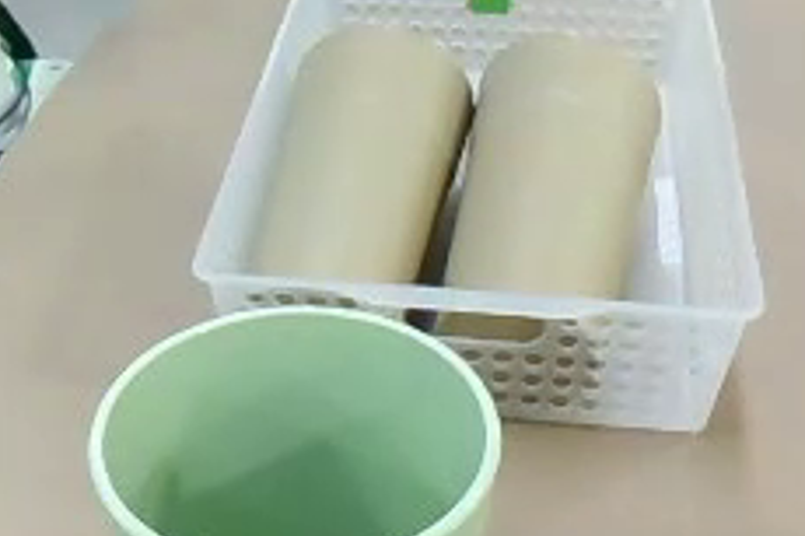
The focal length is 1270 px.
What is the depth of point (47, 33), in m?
2.807
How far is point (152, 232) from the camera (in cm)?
62.9
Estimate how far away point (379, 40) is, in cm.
55.2
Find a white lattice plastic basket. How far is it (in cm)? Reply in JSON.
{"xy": [635, 362], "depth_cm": 46.5}
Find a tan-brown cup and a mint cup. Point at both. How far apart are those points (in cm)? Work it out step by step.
Tan-brown cup: pixel (379, 99), depth ≈ 53.1 cm
Mint cup: pixel (292, 460), depth ≈ 31.4 cm
Offset across the image ≈ 12.7 cm
Depth offset = 53.1 − 31.4 = 21.7 cm
Distance = √(offset across the image² + depth offset²) = √(12.7² + 21.7²) = 25.1 cm
